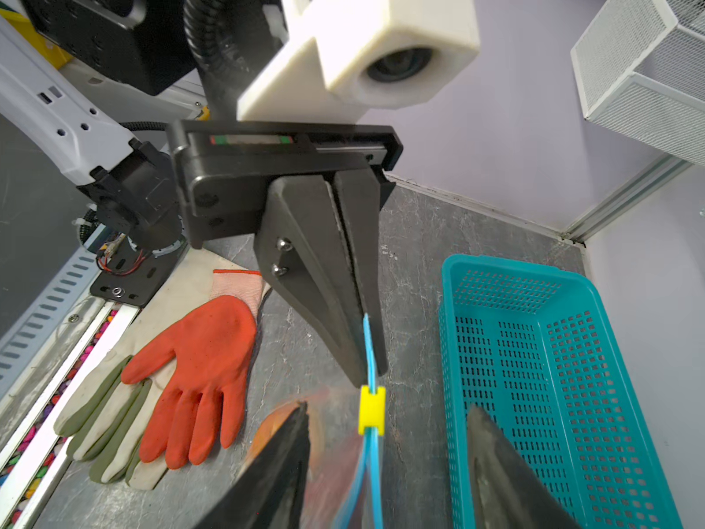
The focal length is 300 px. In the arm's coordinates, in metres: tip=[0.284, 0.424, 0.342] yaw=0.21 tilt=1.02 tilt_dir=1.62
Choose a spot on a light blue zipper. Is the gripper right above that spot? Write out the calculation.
Light blue zipper: pixel (368, 353)
Going straight down, the gripper lands at: (379, 424)
Gap right in the picture ~ -0.004 m
Gap up in the picture ~ 0.022 m
Picture right, in the arm's axes = (cos(yaw), sin(yaw)) = (cos(0.21), sin(0.21)) = (0.978, 0.208)
Picture up, in the arm's axes = (-sin(yaw), cos(yaw)) = (-0.208, 0.978)
Move = gap right * picture right + gap up * picture up = -0.004 * (0.978, 0.208) + 0.022 * (-0.208, 0.978) = (-0.008, 0.021) m
Goal = tip + move = (0.284, 0.424) + (-0.008, 0.021) = (0.276, 0.445) m
Distance to move = sqrt((-0.008)**2 + 0.021**2) = 0.022 m
Lined up (within 0.02 m)? 0.022 >= 0.02, so no
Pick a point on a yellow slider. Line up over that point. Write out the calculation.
Yellow slider: pixel (371, 410)
Going straight down, the gripper lands at: (379, 424)
Gap right in the picture ~ -0.003 m
Gap up in the picture ~ 0.004 m
Picture right, in the arm's axes = (cos(yaw), sin(yaw)) = (cos(0.21), sin(0.21)) = (0.978, 0.208)
Picture up, in the arm's axes = (-sin(yaw), cos(yaw)) = (-0.208, 0.978)
Move = gap right * picture right + gap up * picture up = -0.003 * (0.978, 0.208) + 0.004 * (-0.208, 0.978) = (-0.004, 0.003) m
Goal = tip + move = (0.284, 0.424) + (-0.004, 0.003) = (0.280, 0.427) m
Distance to move = sqrt((-0.004)**2 + 0.003**2) = 0.005 m
Already lined up (within 0.02 m)? 0.005 < 0.02, so yes
